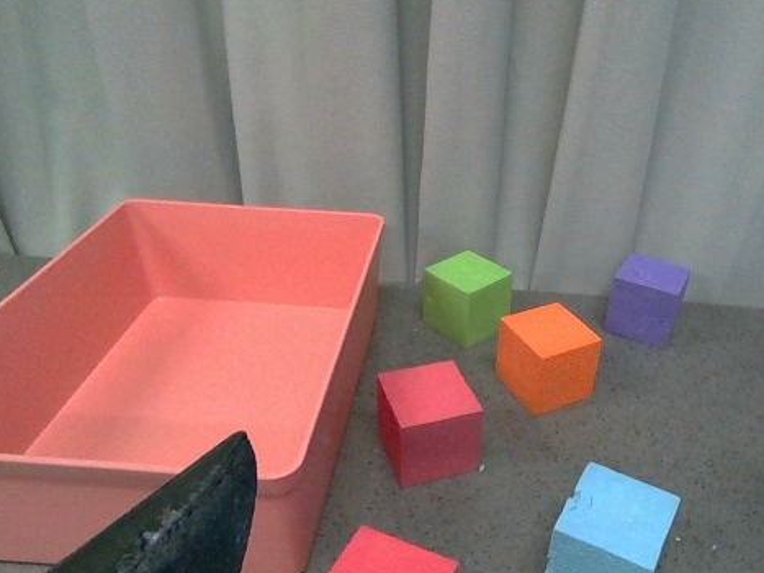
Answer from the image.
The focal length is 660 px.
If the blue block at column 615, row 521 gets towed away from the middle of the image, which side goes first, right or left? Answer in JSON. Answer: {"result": "right"}
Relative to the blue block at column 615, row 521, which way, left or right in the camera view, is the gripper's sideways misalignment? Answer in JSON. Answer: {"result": "left"}
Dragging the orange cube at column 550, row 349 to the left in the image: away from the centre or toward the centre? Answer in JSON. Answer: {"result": "toward the centre"}
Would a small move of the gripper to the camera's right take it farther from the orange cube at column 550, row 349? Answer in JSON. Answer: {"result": "no"}
